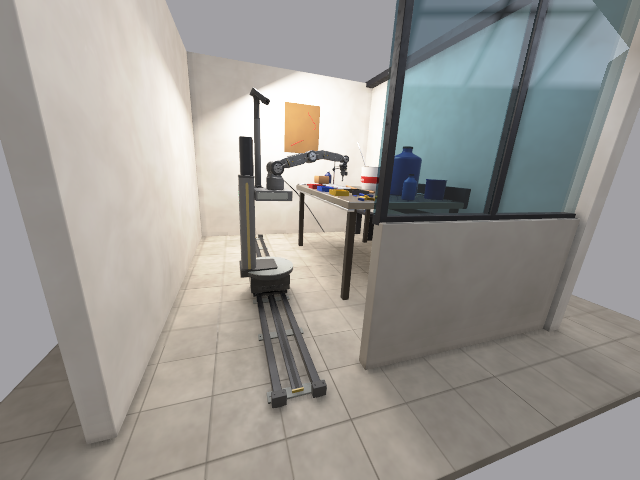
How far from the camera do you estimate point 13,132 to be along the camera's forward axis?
2.210 feet

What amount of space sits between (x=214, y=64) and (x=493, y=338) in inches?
166.58

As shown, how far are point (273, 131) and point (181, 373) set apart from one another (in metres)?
3.331

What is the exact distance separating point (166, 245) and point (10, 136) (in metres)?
1.255

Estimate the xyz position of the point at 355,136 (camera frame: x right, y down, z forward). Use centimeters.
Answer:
(58.8, -171.5, 413.2)

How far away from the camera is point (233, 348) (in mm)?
1530

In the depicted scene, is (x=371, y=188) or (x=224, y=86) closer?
(x=371, y=188)

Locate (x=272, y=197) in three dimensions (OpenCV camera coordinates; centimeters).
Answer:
(-36.9, -33.0, 193.7)

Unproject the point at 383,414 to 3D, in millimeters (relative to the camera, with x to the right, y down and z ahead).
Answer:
(296, 814, 1163)

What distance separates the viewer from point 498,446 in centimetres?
105.1

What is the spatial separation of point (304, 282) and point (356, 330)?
2.746 ft

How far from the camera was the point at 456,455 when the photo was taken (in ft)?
3.310

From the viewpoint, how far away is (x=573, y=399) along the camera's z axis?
4.252 feet

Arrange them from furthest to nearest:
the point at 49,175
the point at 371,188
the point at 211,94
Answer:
the point at 211,94, the point at 371,188, the point at 49,175

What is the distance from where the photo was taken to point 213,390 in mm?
1241

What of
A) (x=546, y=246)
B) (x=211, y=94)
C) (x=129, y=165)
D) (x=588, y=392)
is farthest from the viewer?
(x=211, y=94)

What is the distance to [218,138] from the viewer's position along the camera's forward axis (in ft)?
11.521

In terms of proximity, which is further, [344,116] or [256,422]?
[344,116]

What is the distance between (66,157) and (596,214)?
9.013 ft

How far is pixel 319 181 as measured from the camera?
3.064 meters

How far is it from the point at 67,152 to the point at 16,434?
1.160 metres

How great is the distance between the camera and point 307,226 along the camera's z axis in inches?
169.39

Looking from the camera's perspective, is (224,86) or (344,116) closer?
(224,86)
